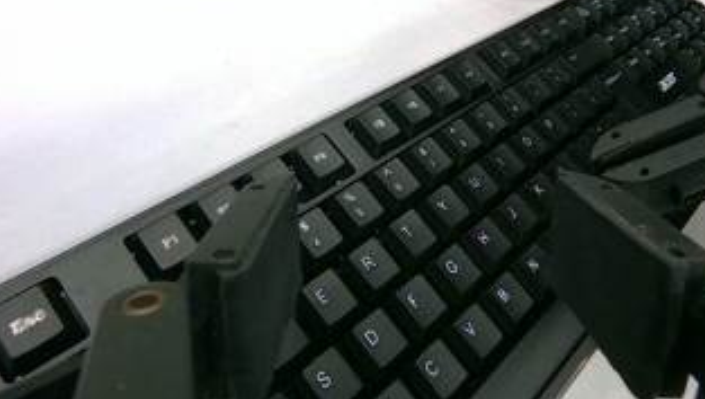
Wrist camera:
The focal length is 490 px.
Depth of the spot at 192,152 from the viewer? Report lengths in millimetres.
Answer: 187
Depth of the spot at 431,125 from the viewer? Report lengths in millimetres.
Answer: 198
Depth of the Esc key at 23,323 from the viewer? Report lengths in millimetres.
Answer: 129
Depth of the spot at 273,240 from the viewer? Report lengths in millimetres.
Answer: 87
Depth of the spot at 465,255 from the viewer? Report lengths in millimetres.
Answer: 171
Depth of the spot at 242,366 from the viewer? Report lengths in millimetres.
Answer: 76
